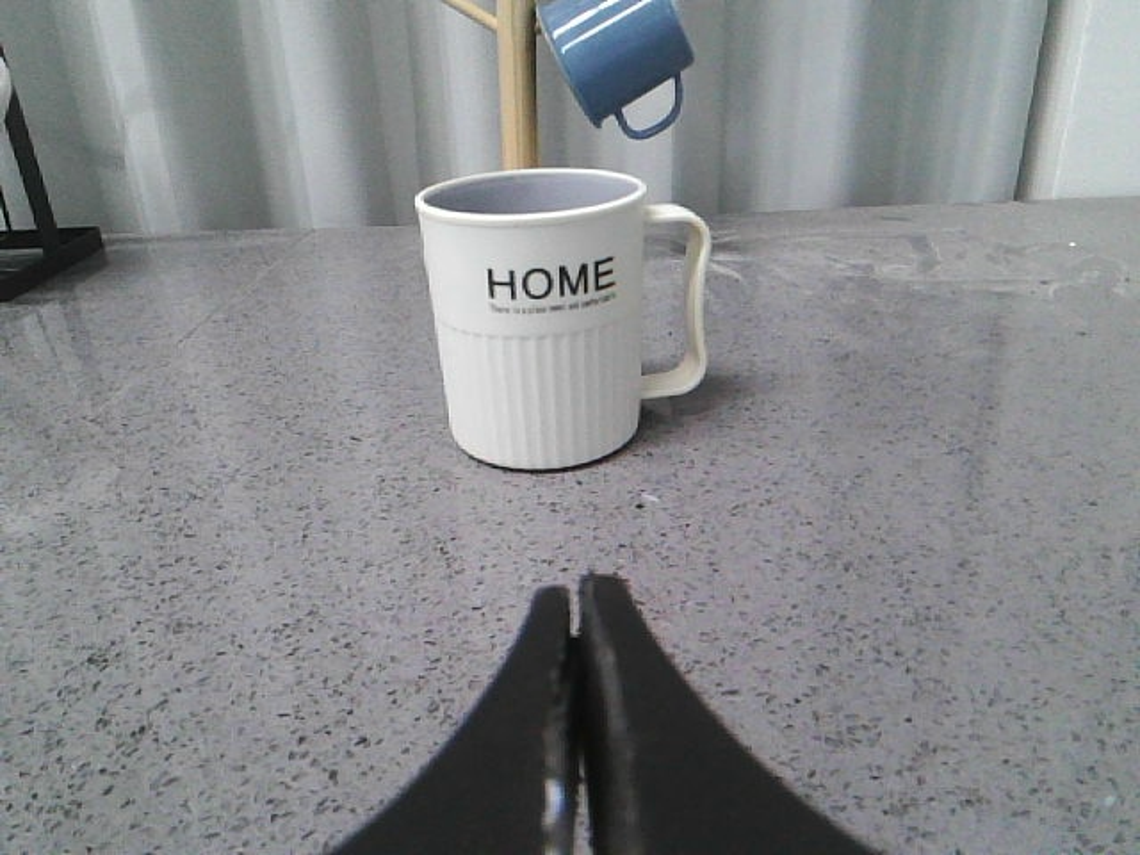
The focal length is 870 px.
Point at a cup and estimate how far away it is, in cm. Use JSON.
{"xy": [531, 250], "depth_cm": 26.8}
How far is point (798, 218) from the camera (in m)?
0.643
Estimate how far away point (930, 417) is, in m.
0.344
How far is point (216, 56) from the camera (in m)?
0.636
